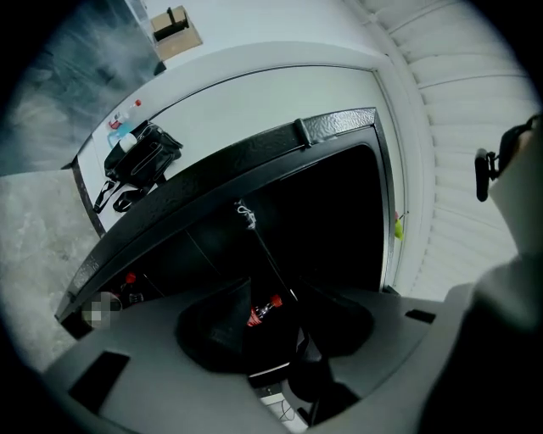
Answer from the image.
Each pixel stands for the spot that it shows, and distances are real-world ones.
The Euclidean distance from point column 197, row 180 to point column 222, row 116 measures 781 mm.
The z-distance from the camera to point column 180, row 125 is 537 mm.
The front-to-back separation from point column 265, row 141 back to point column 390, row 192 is 50 mm.
